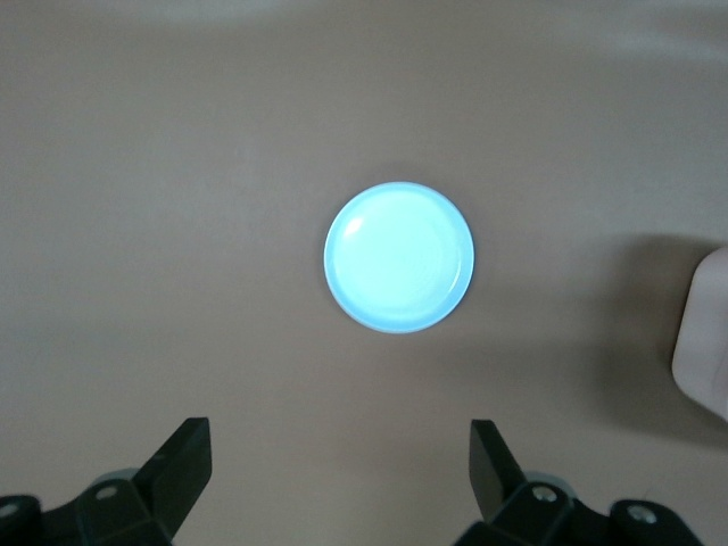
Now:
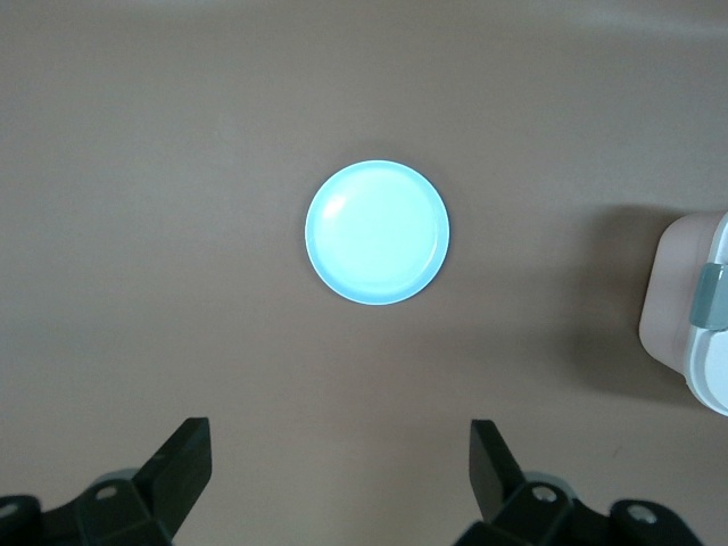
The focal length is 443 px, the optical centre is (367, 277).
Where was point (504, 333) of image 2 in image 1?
[528, 365]
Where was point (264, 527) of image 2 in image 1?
out of view
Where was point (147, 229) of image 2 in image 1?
[162, 247]
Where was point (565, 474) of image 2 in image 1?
hidden
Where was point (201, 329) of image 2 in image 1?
[214, 351]
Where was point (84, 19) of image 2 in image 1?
[110, 36]
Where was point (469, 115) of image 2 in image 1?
[496, 139]
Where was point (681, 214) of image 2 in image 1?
[719, 245]
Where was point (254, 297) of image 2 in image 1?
[269, 320]
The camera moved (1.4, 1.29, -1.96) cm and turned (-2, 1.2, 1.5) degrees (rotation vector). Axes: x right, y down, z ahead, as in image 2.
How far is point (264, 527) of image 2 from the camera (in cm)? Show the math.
Same point in image 1: out of view, so can't triangulate
Estimated depth ≈ 63.8 cm
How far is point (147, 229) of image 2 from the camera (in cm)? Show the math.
Same point in image 1: (162, 247)
Lens distortion: small
Without the rotation = (162, 247) rotated by (2, -1.2, -1.5) degrees = (149, 237)
Parallax in y = 237 - 229 = 8 px, too small to triangulate
Estimated depth ≈ 59.3 cm
